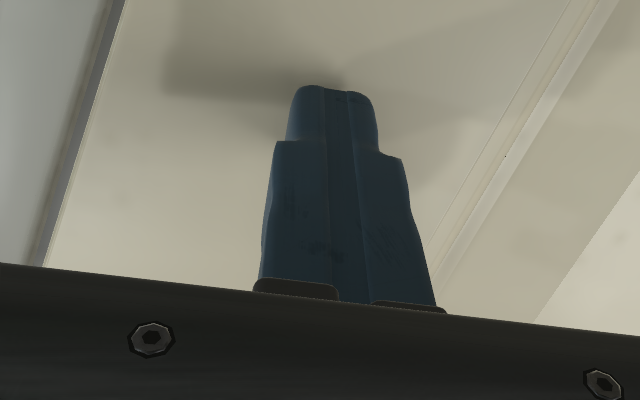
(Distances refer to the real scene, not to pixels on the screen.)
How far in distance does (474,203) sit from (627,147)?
0.050m

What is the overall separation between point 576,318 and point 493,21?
114 millimetres

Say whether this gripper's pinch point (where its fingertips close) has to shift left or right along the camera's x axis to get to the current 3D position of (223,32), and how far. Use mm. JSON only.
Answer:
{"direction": "left", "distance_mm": 26}

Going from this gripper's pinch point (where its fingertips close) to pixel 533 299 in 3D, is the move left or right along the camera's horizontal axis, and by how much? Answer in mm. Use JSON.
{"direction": "right", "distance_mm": 73}

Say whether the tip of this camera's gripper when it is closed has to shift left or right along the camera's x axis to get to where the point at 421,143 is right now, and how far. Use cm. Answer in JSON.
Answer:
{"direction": "right", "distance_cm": 2.7}

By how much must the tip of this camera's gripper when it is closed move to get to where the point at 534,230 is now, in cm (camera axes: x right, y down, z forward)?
(7.0, 3.1, 4.0)

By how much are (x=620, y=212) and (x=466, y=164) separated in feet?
0.200

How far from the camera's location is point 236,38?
0.143 meters

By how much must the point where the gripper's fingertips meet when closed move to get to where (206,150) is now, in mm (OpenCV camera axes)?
(-33, 7, 3)

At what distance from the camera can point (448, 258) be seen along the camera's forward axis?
0.196 metres

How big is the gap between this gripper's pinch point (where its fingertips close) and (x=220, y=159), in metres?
0.031

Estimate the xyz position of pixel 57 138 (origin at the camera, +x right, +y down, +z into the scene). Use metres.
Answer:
(-0.082, -0.019, 0.179)

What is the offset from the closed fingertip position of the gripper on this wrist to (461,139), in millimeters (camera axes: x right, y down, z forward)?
(39, 3, 13)

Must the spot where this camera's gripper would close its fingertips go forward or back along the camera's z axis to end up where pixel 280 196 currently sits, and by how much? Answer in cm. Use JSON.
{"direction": "back", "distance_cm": 4.7}

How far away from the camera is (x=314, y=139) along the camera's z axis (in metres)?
0.122

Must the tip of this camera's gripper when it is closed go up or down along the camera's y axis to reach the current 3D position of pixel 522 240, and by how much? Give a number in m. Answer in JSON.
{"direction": "down", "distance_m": 0.034}

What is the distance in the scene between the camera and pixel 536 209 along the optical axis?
18.9 centimetres

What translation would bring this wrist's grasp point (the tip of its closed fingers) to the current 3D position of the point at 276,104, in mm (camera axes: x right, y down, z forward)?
(-14, -5, 1)

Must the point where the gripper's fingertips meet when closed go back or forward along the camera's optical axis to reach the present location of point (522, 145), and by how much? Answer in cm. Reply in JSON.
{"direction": "forward", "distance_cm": 3.0}

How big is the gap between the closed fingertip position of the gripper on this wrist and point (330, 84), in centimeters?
1.0
